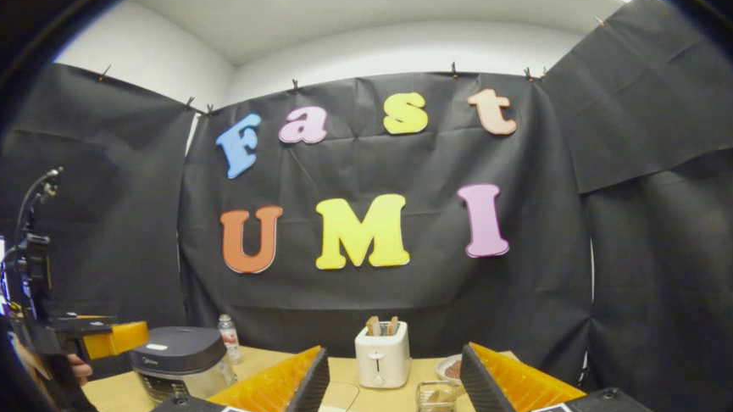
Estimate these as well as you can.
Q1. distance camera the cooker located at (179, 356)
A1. 0.373 meters

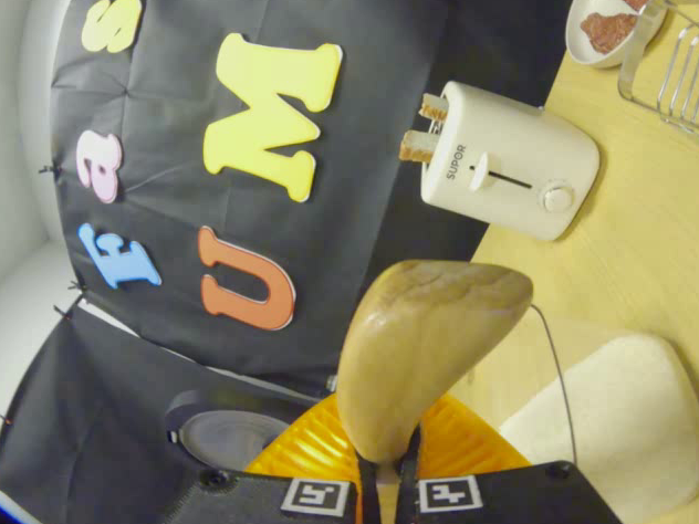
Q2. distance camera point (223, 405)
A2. 0.445 meters

